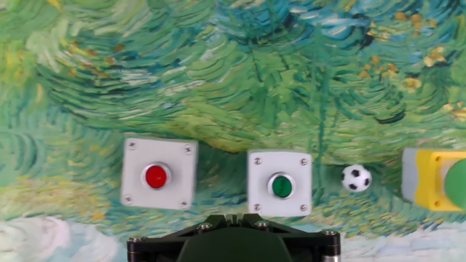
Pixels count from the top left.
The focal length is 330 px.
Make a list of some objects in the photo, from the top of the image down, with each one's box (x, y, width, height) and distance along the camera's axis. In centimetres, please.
white box with red button: [121, 138, 77, 72], 33.9 cm
yellow box with green button: [402, 148, 64, 63], 38.1 cm
white box with red button: [248, 149, 64, 68], 35.5 cm
small soccer ball: [341, 164, 31, 28], 40.6 cm

